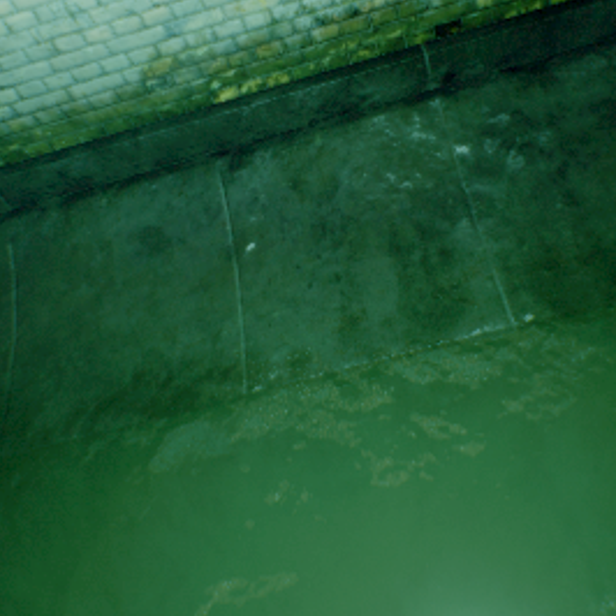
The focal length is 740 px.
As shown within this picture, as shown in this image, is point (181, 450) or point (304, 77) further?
point (304, 77)

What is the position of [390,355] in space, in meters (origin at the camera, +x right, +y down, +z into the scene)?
(0.37, 0.19, 3.42)

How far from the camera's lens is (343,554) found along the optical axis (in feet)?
10.2

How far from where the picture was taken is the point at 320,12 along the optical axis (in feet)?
11.8

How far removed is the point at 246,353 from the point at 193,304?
44cm

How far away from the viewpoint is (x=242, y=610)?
3.10 metres

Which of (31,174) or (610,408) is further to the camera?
(31,174)

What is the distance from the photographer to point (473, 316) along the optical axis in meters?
3.41

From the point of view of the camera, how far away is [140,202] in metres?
4.09

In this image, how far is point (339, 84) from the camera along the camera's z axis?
382 cm

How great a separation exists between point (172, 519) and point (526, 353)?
171cm

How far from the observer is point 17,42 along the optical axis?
356cm

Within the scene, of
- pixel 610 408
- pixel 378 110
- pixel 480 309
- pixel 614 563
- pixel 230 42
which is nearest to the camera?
pixel 614 563

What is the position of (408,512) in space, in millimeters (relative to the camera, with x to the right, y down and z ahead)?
(404, 784, 3124)

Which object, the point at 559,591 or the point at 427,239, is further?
the point at 427,239

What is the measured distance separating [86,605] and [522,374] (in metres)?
2.05

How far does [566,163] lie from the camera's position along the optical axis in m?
3.65

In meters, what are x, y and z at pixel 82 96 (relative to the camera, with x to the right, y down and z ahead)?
(-1.21, -1.15, 3.85)

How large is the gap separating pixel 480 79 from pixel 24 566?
3.19 m

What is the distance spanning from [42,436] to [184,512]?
0.83 metres

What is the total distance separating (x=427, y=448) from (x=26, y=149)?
8.79ft

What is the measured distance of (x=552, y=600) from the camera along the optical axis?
2.80m

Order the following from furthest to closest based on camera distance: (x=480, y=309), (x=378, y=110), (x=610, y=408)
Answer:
(x=378, y=110), (x=480, y=309), (x=610, y=408)
